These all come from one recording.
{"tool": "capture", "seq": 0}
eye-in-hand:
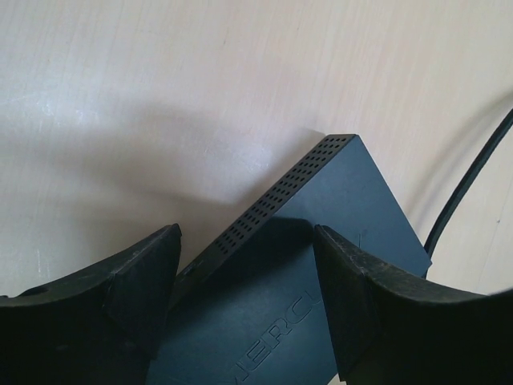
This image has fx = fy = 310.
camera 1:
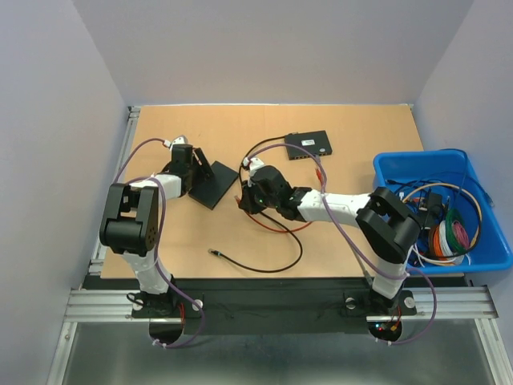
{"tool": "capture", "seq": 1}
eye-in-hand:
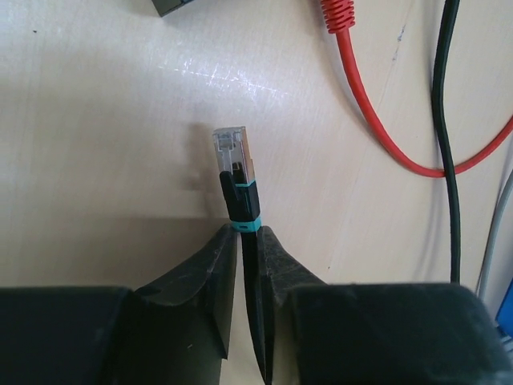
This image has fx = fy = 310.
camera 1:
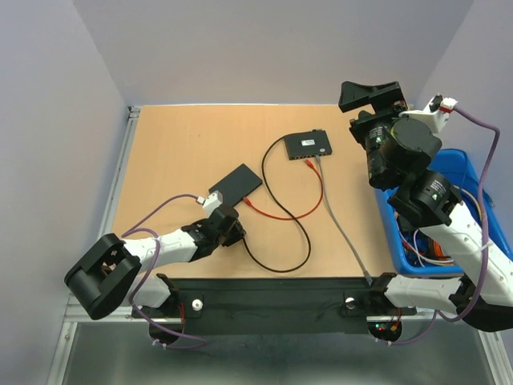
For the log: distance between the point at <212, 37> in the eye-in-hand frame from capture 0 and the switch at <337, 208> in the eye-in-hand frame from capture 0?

I get 4.0 inches.

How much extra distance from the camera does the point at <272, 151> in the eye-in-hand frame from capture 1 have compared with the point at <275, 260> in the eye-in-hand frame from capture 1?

Something like 2.1 inches.

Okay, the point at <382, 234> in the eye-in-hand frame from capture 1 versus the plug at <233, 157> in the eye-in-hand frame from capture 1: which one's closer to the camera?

It looks like the plug at <233, 157> in the eye-in-hand frame from capture 1 is nearer.

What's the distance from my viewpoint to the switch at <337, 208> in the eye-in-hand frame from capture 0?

That's 6.0 inches.

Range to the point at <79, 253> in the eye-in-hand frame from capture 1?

4.7 inches.

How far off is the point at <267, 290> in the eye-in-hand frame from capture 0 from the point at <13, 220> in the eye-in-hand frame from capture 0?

Estimated: 4.4 inches.

